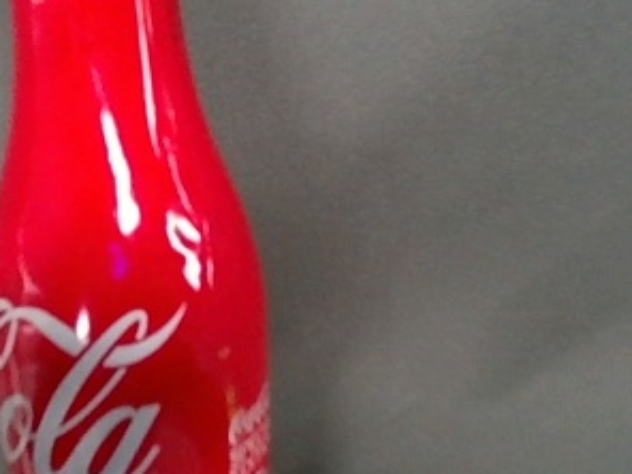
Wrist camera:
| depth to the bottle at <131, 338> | 0.120 meters |
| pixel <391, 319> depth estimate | 0.189 meters |
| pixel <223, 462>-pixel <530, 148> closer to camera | pixel <223, 462> |
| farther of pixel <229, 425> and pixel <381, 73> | pixel <381, 73> |
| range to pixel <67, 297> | 0.118 meters |
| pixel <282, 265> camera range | 0.180 meters |
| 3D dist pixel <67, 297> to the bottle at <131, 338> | 0.011 meters |
